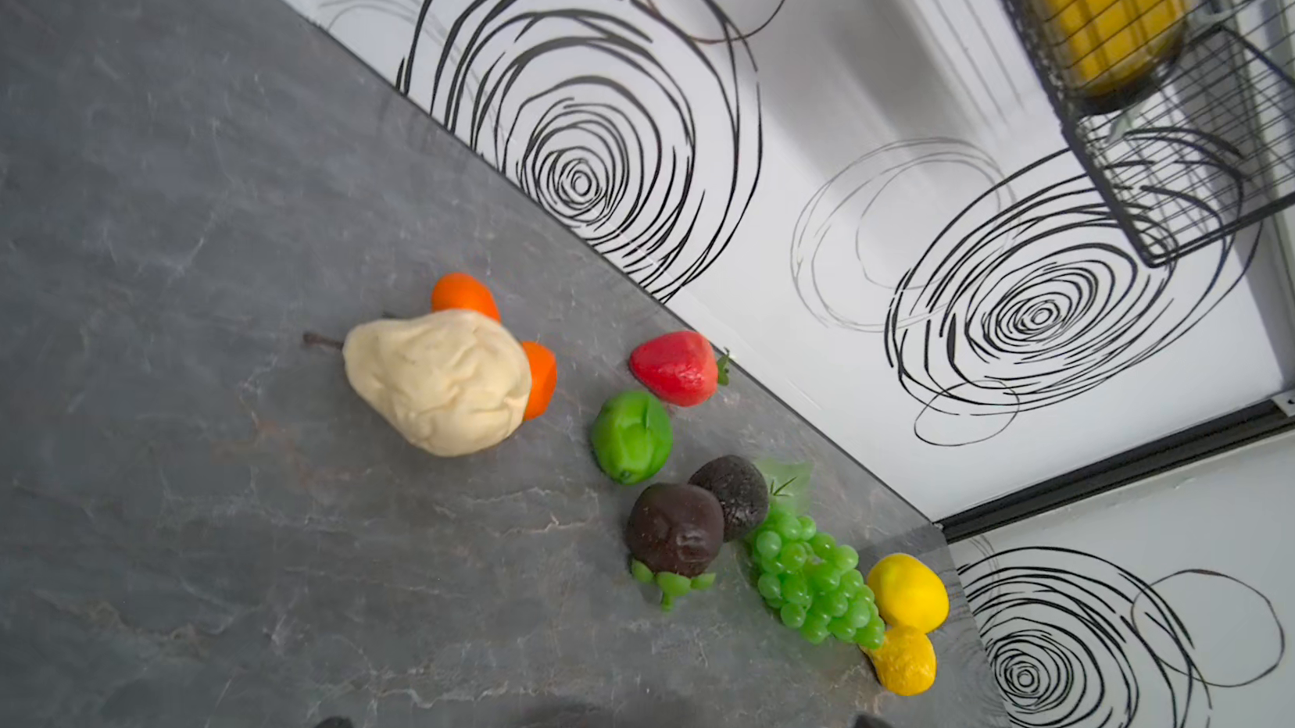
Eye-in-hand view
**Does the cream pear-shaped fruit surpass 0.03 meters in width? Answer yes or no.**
Yes.

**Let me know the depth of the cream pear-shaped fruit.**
0.237 meters.

